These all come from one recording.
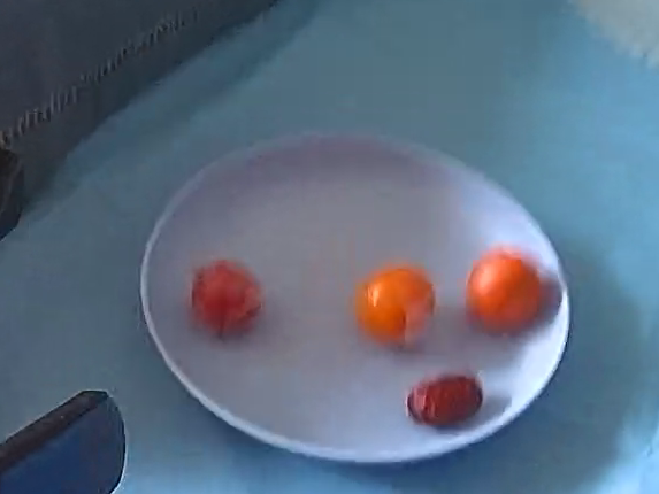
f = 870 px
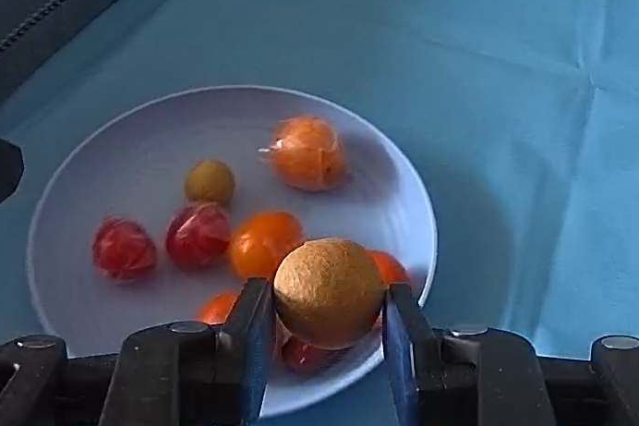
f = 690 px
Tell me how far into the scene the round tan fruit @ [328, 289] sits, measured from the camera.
Close to 0.130 m.
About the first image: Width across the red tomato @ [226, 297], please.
Close to 0.033 m.
